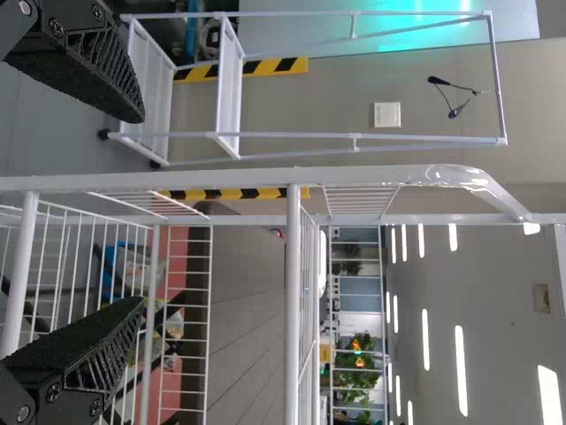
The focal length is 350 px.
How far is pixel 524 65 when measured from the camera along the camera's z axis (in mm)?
1531

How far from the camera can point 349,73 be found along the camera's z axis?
1.682 m

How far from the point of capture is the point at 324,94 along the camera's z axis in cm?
168.4

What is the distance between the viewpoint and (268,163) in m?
1.656

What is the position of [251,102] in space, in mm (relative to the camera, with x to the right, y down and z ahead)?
(-154, -537, 1749)

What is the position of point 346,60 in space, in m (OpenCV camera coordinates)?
(0.315, -0.730, 1.703)

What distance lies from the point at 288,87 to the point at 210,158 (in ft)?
1.726

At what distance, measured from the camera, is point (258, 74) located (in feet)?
5.840

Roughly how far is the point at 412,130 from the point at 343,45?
1.871ft

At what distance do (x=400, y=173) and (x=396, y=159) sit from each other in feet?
4.467

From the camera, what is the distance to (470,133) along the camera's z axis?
150.7 centimetres

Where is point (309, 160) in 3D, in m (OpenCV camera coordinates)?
(0.125, -0.225, 1.626)

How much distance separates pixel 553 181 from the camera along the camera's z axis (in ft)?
4.609

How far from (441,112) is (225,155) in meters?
1.018

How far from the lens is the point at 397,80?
162.8 centimetres

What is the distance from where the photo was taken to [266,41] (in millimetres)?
1855

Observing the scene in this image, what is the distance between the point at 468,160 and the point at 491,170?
3.89 inches

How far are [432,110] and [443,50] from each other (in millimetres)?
312
